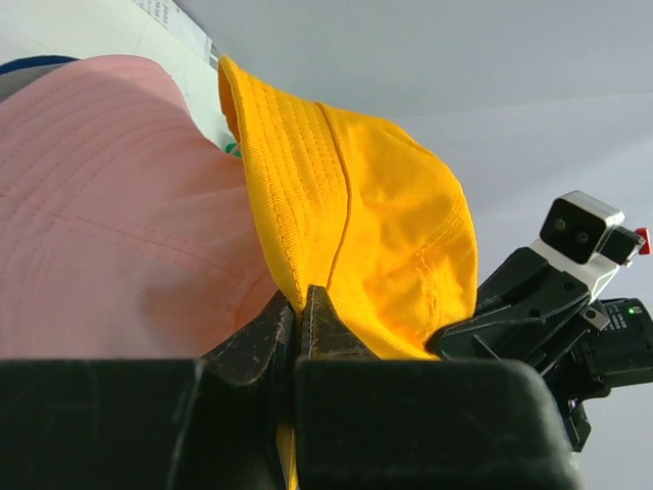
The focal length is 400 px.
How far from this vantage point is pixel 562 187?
86.0 cm

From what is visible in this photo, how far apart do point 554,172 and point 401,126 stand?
354 millimetres

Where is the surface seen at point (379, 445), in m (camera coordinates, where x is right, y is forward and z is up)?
(0.004, 0.030, -0.015)

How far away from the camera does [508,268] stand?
29.0cm

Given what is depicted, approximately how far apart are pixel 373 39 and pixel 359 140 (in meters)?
0.530

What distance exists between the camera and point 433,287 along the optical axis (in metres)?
0.216

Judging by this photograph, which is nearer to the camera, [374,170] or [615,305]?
[374,170]

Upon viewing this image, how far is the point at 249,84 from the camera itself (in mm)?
164

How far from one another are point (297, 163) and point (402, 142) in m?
0.067

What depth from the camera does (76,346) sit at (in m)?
0.168

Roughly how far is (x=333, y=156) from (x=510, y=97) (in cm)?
84.4

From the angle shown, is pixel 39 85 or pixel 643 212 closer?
pixel 39 85

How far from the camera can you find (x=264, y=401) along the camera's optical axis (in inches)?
2.64

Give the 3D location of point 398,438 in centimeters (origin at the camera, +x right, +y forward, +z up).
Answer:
(0.6, 3.0, -1.4)

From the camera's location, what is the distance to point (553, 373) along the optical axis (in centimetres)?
34.7

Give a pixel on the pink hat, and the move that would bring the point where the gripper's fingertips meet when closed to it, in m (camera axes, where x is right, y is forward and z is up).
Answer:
(112, 226), offset (-0.088, 0.031, 0.027)

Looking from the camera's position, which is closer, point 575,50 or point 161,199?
point 161,199

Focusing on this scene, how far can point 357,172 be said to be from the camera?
18.9 centimetres

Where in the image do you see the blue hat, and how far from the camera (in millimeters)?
(35, 64), 193 millimeters

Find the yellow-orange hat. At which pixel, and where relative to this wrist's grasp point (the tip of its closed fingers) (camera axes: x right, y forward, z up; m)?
(378,213), offset (0.034, 0.045, 0.034)
